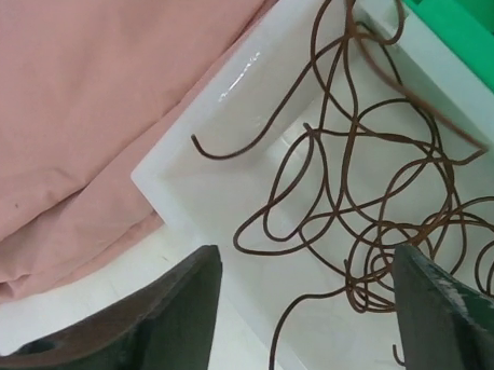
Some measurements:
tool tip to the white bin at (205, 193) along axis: 4.6 cm
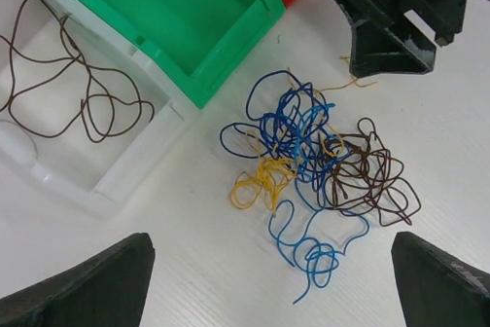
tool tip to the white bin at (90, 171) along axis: 16.9 cm
